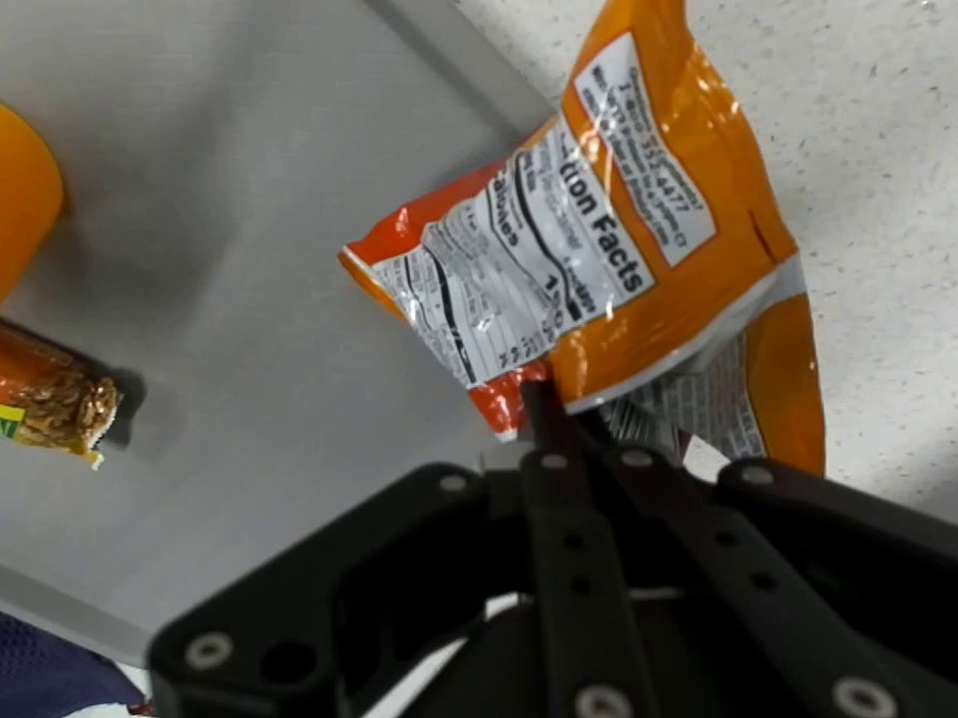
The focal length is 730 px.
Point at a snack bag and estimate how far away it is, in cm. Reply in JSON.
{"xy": [27, 390], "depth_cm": 28.4}
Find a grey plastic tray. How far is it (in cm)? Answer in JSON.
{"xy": [248, 121], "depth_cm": 23.7}
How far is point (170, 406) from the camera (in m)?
0.321
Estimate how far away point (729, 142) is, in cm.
13.6
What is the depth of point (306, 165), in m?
0.245
